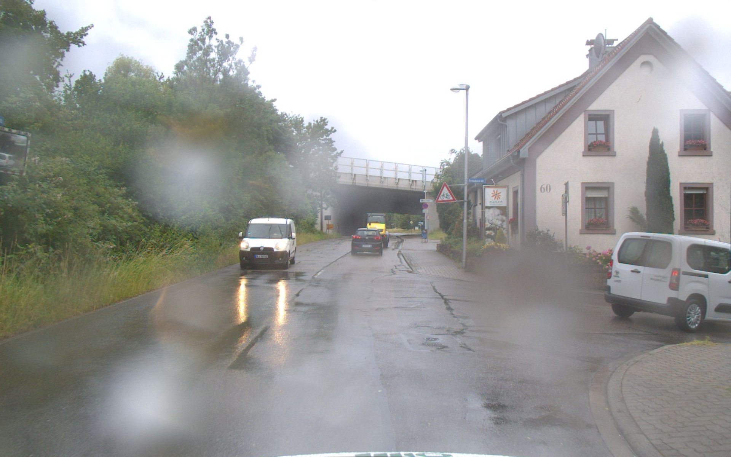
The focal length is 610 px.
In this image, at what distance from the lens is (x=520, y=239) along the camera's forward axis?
24.6 meters

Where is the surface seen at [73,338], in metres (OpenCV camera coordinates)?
(-4.99, 1.82, 10.30)

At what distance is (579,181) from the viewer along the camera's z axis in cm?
2328

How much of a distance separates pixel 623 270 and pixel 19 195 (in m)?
11.2

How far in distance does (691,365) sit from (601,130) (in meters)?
20.4

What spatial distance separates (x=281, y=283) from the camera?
21764 mm

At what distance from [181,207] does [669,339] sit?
13.9m

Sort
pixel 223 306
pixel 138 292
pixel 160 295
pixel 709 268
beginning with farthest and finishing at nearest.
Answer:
pixel 160 295, pixel 138 292, pixel 709 268, pixel 223 306

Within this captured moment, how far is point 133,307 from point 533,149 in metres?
16.6

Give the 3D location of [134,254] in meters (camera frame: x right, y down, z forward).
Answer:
(-5.97, 0.71, 15.47)

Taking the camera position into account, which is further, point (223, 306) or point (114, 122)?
point (114, 122)

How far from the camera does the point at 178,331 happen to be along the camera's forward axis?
8753 mm

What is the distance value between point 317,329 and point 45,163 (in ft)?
20.0

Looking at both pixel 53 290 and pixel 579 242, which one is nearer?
pixel 53 290

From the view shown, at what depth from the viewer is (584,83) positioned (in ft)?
76.2

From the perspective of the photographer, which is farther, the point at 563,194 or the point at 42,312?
the point at 563,194

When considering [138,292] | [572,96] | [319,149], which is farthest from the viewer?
[319,149]

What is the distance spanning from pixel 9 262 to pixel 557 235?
18.7 metres

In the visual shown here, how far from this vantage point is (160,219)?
17.7m

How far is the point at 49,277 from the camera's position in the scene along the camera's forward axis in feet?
34.1

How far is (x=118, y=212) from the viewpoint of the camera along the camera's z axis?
1582 centimetres

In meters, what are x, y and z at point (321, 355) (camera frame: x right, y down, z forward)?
(-0.59, 1.45, 7.18)

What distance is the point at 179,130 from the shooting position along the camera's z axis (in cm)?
2751
